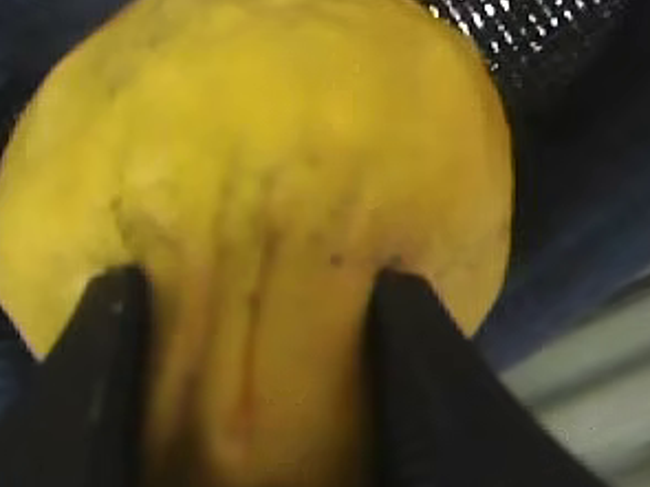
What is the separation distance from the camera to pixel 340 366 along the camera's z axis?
10.7 centimetres

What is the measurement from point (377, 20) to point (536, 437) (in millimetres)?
64

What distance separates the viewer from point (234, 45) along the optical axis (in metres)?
0.126

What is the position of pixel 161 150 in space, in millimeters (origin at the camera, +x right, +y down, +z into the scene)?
(-18, -10, 121)

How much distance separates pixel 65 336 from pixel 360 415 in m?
0.030

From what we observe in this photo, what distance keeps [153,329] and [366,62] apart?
0.042 meters

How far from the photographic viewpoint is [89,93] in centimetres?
13.4

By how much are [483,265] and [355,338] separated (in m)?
0.037

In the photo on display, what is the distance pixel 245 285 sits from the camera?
0.356 feet

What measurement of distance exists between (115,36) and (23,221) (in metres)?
0.027

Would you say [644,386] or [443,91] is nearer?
[443,91]

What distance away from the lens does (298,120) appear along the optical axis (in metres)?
0.120

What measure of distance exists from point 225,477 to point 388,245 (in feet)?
0.106

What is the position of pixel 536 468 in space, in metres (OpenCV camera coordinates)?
(0.015, 0.016, 0.083)

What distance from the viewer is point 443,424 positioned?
0.088 m

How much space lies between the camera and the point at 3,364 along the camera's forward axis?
233mm

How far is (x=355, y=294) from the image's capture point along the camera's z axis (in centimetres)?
11.1

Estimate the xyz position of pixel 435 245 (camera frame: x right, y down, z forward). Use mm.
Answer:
(13, 0, 127)

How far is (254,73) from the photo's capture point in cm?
12.3
